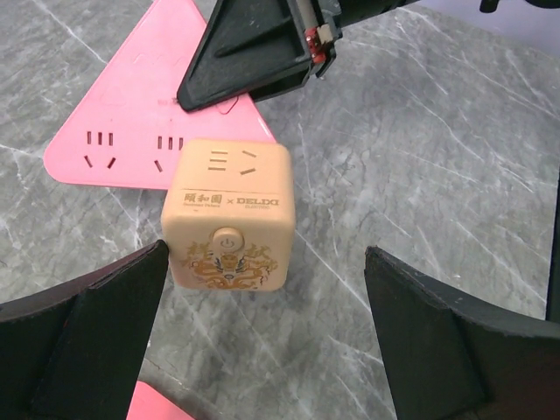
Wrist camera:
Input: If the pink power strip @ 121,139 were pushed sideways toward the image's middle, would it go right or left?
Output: right
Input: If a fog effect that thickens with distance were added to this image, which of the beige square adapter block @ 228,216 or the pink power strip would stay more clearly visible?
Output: the beige square adapter block
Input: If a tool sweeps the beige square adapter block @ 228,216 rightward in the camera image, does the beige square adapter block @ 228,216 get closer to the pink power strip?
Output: no
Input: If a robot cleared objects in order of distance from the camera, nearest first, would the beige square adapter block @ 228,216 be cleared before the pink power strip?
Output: yes
